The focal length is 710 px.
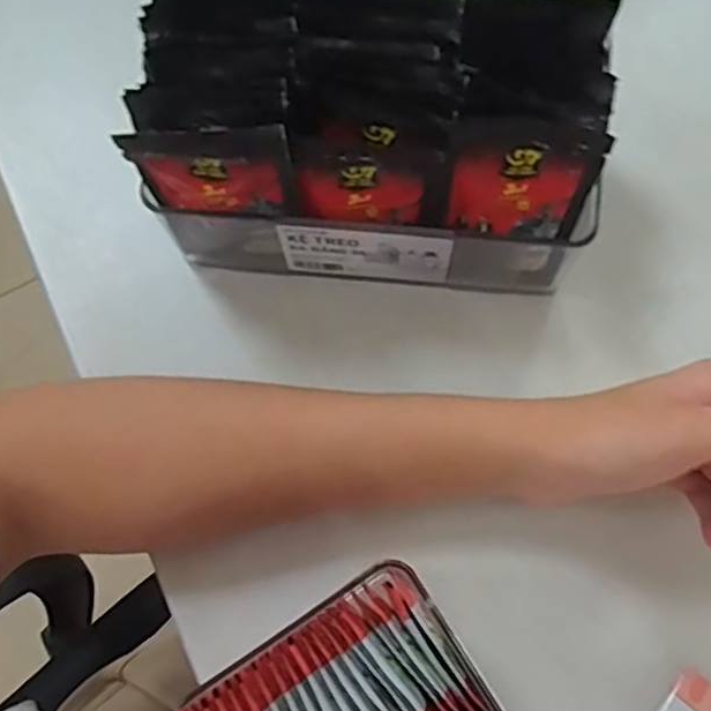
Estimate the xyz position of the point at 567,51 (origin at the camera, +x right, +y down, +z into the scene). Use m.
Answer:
(0.090, -0.128, 0.309)

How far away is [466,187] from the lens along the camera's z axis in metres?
0.330

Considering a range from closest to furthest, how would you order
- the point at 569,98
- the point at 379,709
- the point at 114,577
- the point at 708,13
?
1. the point at 379,709
2. the point at 569,98
3. the point at 708,13
4. the point at 114,577

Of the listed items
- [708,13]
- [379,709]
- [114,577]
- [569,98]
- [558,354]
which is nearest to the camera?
[379,709]

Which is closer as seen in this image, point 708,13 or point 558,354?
point 558,354

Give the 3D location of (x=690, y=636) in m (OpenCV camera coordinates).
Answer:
(0.159, 0.133, 0.326)

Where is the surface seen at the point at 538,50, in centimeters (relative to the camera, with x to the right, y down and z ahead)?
(7.8, -12.8, 30.9)

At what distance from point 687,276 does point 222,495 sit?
27.0 cm

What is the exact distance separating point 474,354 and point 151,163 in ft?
0.607

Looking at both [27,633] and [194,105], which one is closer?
[194,105]

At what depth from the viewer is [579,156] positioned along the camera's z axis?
31.1 centimetres

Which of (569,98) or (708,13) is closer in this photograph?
(569,98)

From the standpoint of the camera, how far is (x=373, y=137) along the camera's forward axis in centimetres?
32.2

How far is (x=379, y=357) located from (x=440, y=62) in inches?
5.91

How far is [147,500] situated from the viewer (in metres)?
0.322

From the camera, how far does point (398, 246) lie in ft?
1.126

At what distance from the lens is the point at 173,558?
34.0 cm

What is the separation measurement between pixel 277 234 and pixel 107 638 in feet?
1.483

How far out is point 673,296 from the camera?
0.381 meters

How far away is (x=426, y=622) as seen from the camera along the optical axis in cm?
27.2

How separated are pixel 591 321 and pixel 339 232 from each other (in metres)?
0.143

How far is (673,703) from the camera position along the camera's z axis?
0.318m

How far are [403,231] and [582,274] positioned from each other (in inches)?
4.42
